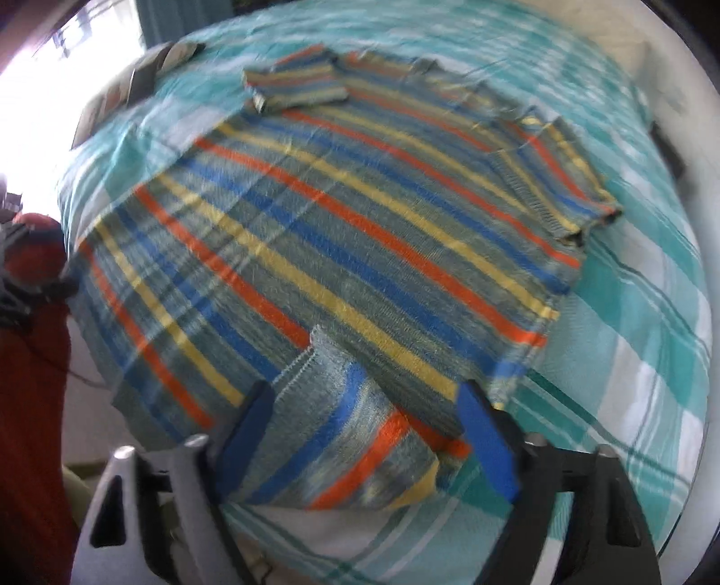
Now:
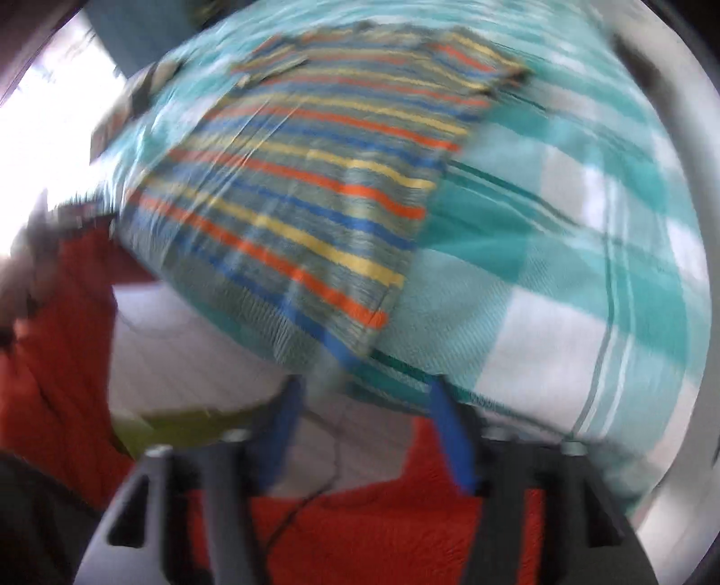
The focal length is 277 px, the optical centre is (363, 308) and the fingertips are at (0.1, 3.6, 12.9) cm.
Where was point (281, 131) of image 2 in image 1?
[298, 231]
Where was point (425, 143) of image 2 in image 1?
[507, 334]
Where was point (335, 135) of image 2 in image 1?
[383, 278]
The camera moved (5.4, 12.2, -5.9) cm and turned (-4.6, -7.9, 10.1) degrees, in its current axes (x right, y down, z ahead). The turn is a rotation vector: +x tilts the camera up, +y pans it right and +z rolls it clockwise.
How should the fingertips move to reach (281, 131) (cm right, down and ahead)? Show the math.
In image 1: (298, 231)
Lens distortion: too large to triangulate
Depth ≈ 22.6 cm
Right of the camera ≈ -8.2 cm
Down from the camera ≈ -17.7 cm
From the fingertips = (right, down, depth) - fingertips = (-8.2, -17.7, 22.6) - (0.1, 3.6, 12.9) = (-8.3, -21.3, 9.7) cm
If I closed now, would that point be between the fingertips? no
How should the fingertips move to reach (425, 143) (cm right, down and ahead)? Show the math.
In image 1: (507, 334)
Lens distortion: too large to triangulate
Depth ≈ 19.4 cm
Right of the camera ≈ 5.0 cm
Down from the camera ≈ -13.5 cm
From the fingertips = (right, down, depth) - fingertips = (5.0, -13.5, 19.4) - (0.1, 3.6, 12.9) = (4.9, -17.1, 6.5) cm
If I closed now, would that point be between the fingertips? no
